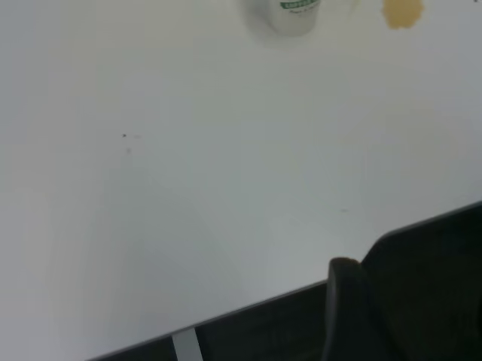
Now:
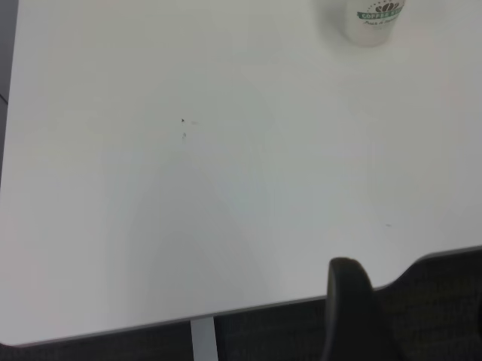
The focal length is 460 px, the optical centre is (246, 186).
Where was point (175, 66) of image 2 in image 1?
[107, 84]
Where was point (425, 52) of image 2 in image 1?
[352, 32]
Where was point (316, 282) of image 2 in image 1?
[291, 277]
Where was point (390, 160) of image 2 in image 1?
[338, 143]
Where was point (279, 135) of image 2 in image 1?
[226, 137]
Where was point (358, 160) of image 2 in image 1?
[307, 148]
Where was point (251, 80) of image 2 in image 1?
[187, 85]
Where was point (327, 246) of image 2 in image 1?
[293, 238]
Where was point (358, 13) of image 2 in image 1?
[282, 4]
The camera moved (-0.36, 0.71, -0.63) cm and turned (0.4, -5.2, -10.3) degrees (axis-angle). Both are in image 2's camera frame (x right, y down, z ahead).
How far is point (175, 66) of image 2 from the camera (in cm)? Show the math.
Same point in image 1: (107, 84)
Lens distortion: small
With the camera's turn undone = (107, 84) rotated by (-0.4, 5.2, 10.3) degrees = (171, 70)
Disparity in x = 171 - 175 = -4 px, too small to triangulate
Depth by eye ≈ 60.8 cm
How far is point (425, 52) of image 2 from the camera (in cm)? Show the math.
Same point in image 1: (352, 32)
Lens distortion: small
With the camera's turn undone = (352, 32) rotated by (-0.4, 5.2, 10.3) degrees = (423, 57)
Disparity in y = 57 - 52 = 5 px, too small to triangulate
Depth by eye ≈ 59.1 cm
